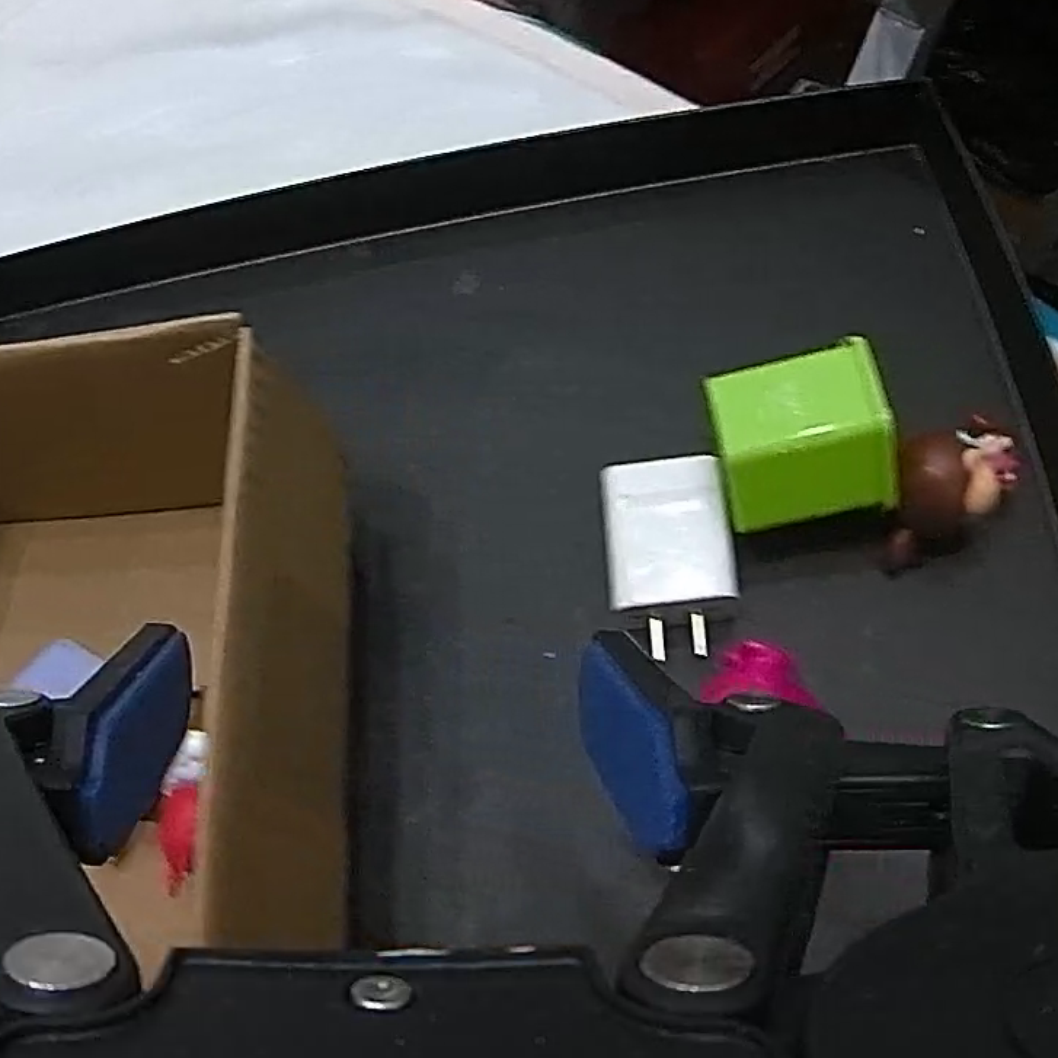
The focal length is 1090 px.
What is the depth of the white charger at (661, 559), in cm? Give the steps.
Actual size: about 3.7 cm
Edge pixels: (609, 565), (734, 552)
Apparent size = sqrt((734 - 609)^2 + (565 - 552)^2) = 126 px
Depth = focal length * actual size / apparent size = 1090 * 3.7 / 126 = 32.0 cm
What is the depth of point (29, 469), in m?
0.35
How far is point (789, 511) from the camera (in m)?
0.30
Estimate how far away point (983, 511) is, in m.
0.28
